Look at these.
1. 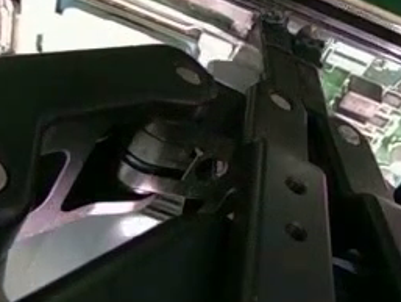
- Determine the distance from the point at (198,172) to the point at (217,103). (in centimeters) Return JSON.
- {"answer_cm": 1.6}
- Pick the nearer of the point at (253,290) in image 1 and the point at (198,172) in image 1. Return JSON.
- {"answer": "point at (253,290) in image 1"}
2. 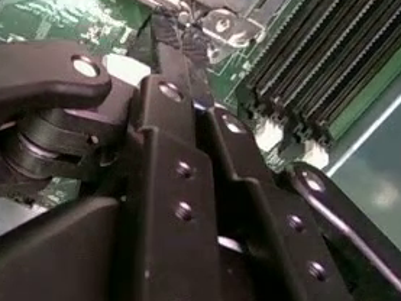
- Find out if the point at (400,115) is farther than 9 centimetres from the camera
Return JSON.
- {"answer": true}
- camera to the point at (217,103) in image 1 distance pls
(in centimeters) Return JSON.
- {"answer_cm": 12.0}
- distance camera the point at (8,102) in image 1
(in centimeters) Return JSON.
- {"answer_cm": 8.5}
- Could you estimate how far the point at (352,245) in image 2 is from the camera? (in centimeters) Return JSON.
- {"answer_cm": 11.2}
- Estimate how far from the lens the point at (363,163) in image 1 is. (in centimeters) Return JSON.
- {"answer_cm": 11.7}
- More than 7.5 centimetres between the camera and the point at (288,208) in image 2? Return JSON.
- {"answer": true}
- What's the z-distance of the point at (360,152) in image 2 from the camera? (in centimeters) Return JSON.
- {"answer_cm": 21.9}
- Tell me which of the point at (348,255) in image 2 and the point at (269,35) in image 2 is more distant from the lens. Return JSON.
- {"answer": "point at (269,35) in image 2"}
